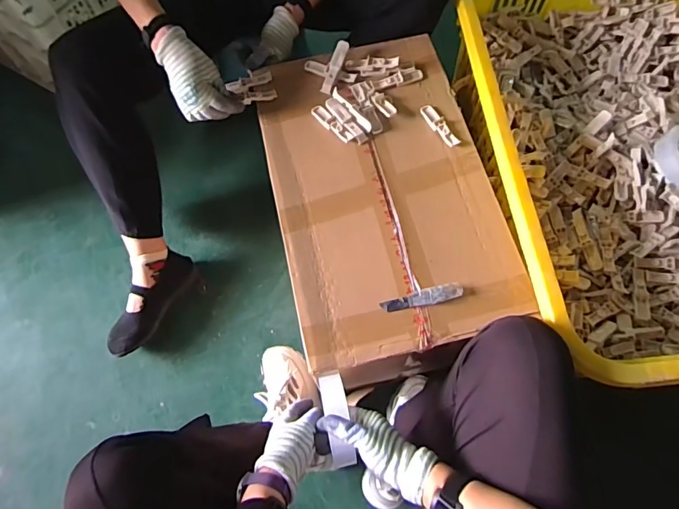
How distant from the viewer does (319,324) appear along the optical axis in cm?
68.5

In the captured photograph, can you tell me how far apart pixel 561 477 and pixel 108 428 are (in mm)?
888

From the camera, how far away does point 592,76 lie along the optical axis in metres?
0.969

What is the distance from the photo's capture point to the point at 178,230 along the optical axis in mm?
1163

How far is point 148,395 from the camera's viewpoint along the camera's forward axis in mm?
1008

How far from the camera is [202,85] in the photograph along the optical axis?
77.1 cm

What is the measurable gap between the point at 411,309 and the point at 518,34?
2.243ft

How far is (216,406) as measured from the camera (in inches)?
38.84

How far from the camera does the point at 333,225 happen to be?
2.471 feet

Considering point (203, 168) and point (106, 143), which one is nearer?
point (106, 143)

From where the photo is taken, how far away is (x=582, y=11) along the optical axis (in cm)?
99.5

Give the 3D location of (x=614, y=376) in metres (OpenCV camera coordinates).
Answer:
(0.362, 0.160, 0.599)

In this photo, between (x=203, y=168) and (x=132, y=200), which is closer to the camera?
(x=132, y=200)

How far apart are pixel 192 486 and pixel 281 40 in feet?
2.559

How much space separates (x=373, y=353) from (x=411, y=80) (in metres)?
0.516

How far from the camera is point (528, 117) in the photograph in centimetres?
87.3

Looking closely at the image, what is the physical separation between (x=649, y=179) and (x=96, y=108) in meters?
1.034

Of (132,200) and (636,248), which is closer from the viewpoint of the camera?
(636,248)

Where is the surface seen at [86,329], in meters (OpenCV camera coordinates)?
(-0.588, 0.174, 1.057)

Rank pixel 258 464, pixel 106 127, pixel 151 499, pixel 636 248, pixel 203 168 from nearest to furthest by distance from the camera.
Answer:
pixel 151 499 < pixel 258 464 < pixel 636 248 < pixel 106 127 < pixel 203 168

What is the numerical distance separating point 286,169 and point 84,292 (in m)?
0.642

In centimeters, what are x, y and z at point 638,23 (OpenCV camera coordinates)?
(65.0, -50.1, 98.9)

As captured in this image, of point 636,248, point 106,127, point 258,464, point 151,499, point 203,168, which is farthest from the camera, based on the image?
point 203,168
